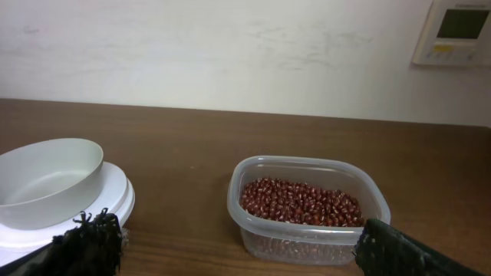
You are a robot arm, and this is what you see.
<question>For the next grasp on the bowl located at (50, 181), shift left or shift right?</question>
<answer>Left</answer>
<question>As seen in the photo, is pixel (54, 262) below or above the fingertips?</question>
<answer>Below</answer>
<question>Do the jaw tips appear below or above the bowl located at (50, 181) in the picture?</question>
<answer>Below</answer>
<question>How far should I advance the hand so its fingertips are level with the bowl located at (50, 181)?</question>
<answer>About 185 mm</answer>
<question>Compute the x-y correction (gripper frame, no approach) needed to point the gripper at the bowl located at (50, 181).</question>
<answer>Left: 243 mm and down: 107 mm</answer>
